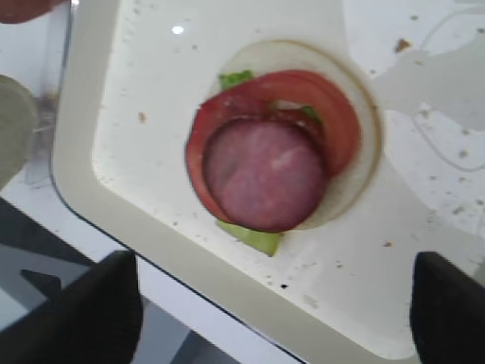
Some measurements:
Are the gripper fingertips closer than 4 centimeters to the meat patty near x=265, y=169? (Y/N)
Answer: N.
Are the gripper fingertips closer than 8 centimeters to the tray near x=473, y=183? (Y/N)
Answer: N.
